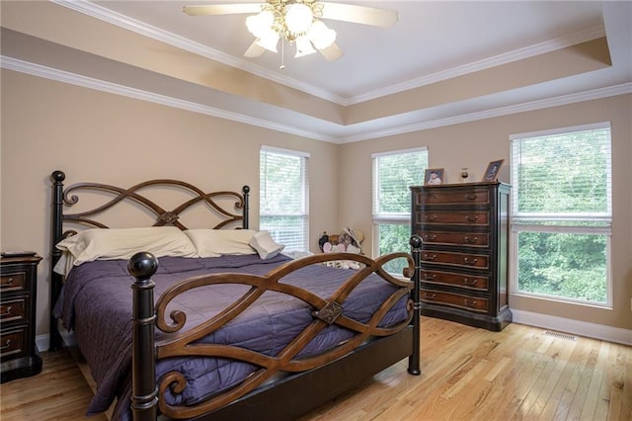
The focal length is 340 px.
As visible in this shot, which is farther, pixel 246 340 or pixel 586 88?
pixel 586 88

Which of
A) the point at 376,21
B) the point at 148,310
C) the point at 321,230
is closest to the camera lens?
the point at 148,310

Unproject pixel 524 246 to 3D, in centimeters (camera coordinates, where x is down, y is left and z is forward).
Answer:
(40, -233, 381)

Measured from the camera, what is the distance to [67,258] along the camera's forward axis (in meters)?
2.77

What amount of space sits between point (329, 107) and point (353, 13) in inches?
94.0

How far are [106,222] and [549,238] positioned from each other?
4.48 m

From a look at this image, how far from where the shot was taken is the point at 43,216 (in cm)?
287

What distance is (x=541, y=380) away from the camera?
96.7 inches

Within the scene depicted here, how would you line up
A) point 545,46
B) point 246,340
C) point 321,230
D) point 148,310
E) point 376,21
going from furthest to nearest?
1. point 321,230
2. point 545,46
3. point 376,21
4. point 246,340
5. point 148,310

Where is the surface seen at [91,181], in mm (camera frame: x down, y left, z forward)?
(-264, 2038, 3098)

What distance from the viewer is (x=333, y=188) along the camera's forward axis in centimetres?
545

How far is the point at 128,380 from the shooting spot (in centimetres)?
132

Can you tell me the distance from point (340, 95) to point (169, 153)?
222 centimetres

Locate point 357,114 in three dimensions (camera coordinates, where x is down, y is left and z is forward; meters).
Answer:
(-1.27, -0.55, 4.50)

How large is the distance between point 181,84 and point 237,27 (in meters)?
0.77

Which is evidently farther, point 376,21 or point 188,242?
point 188,242

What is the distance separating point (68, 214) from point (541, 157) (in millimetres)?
4661

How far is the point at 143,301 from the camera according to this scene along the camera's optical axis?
120 centimetres

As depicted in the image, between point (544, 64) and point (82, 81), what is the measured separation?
4139 mm

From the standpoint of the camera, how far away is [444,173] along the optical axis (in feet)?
14.2

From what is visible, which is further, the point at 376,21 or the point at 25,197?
the point at 25,197

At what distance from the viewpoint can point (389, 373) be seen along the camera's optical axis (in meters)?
2.56

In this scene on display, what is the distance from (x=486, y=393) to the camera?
228cm
